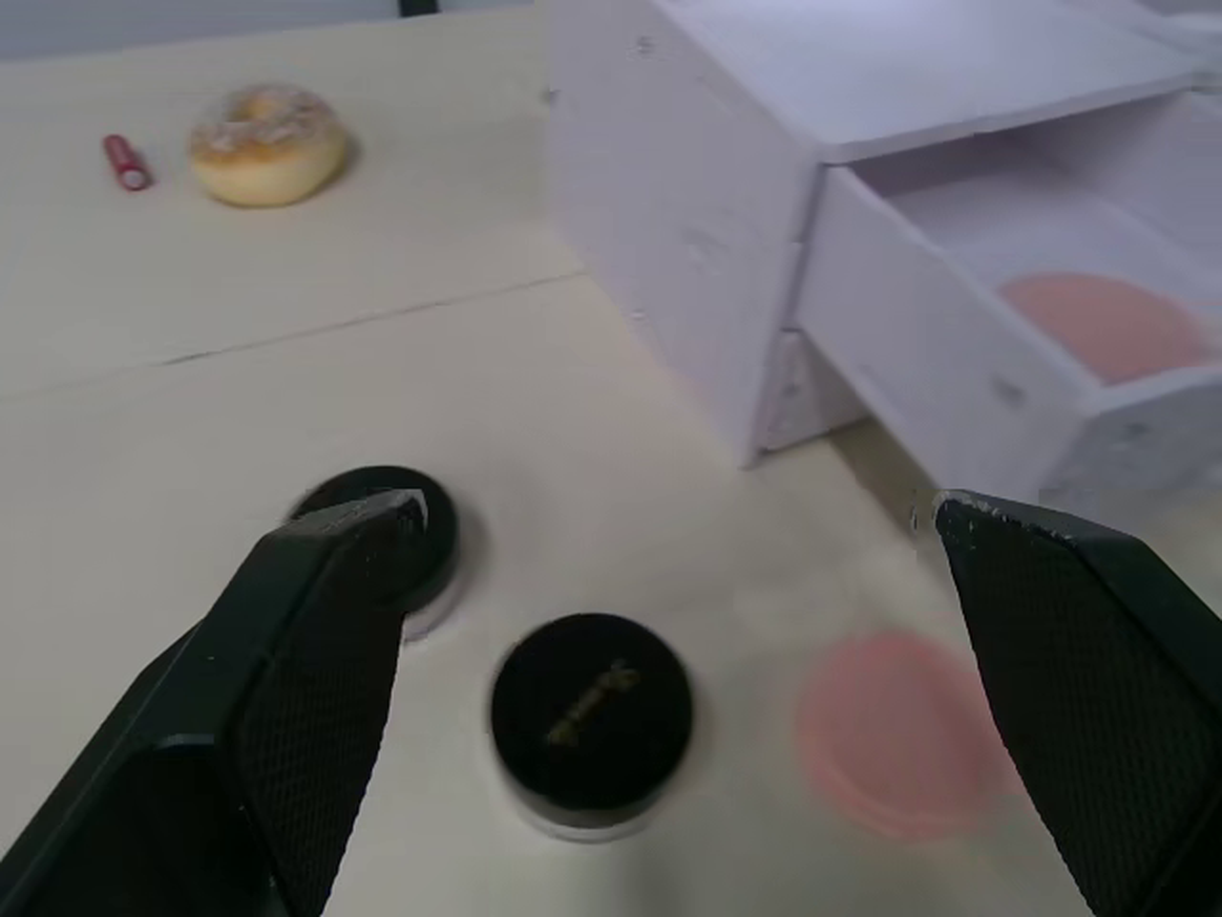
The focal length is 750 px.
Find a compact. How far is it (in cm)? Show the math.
Location: (592, 707)
Edge pixels: (526, 815), (644, 629)
Span in the image = √((644 - 526)² + (815 - 629)²) = 220 px
True span ≈ 5.5 cm
Depth = focal length · true span / span in the image = 750 · 5.5 / 220 = 18.8 cm
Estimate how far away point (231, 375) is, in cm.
31.5
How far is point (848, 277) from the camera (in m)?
0.203
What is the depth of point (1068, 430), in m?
0.146
